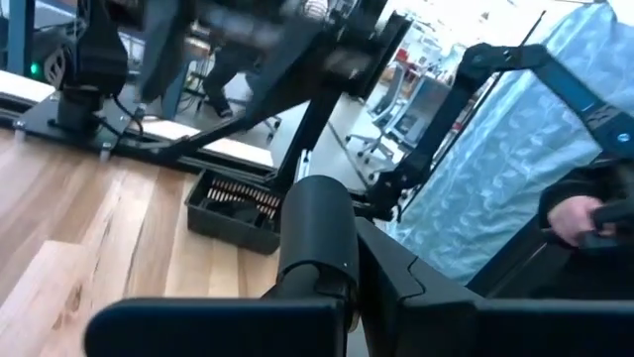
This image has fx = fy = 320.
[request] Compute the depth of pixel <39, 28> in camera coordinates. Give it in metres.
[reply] About 1.350 m from the camera.
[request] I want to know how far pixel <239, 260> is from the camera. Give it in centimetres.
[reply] Around 46.1 cm.
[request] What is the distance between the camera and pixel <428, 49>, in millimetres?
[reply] That's 3927 mm.
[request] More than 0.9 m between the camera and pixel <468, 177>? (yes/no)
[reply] yes
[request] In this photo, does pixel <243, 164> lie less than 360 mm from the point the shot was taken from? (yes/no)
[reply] no
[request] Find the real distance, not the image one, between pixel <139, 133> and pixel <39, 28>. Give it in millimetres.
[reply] The distance is about 1291 mm.
